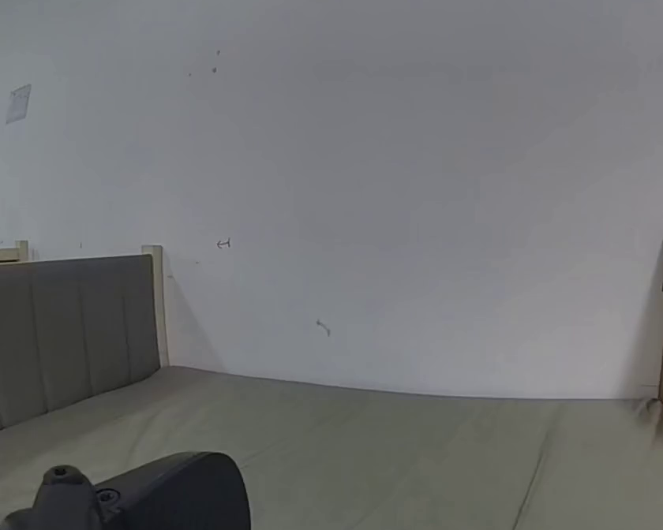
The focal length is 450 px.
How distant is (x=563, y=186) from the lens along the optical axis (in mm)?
1006

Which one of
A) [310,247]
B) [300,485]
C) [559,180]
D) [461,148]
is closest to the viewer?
[300,485]

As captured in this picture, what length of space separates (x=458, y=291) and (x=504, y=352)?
0.205 m

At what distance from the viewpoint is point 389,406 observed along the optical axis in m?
1.087

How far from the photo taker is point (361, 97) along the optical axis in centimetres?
119.7

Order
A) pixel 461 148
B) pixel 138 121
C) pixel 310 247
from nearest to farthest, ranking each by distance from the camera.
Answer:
pixel 461 148
pixel 310 247
pixel 138 121

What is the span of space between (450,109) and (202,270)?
0.888m

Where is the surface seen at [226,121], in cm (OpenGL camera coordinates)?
(-34.6, 43.1, -136.3)

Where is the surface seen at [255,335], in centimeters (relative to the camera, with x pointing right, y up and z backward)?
(-23.7, -20.9, -136.0)

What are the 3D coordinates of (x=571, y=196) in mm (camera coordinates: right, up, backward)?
(596, 175, -1000)

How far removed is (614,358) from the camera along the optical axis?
0.979m

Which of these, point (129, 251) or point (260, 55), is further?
point (129, 251)

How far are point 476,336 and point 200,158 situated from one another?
3.266 feet

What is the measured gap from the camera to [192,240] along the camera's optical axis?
1.429 m

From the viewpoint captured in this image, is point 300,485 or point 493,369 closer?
point 300,485

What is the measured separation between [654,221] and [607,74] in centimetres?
42.0

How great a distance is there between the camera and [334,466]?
798 mm

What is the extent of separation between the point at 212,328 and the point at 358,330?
0.492 metres

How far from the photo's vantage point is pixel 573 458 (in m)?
0.713

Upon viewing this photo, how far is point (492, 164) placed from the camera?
107.3 cm

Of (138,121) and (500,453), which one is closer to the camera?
(500,453)

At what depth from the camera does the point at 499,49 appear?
3.434 feet

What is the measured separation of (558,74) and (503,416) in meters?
0.893
